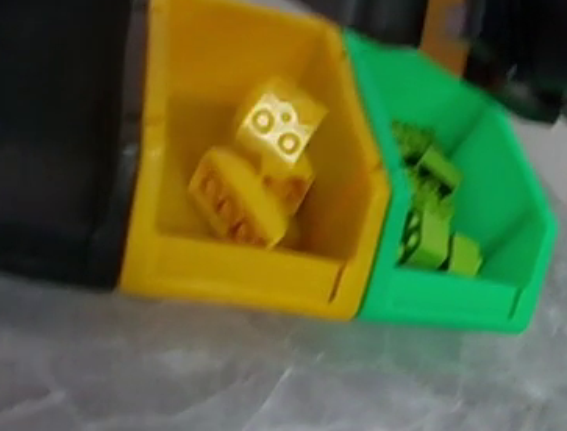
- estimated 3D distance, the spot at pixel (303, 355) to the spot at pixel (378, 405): 4.9 cm
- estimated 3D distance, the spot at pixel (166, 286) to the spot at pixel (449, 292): 15.3 cm
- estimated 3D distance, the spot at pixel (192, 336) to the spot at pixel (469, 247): 17.6 cm
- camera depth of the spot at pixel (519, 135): 62.0 cm
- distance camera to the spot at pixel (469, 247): 38.8 cm
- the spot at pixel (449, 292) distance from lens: 34.6 cm
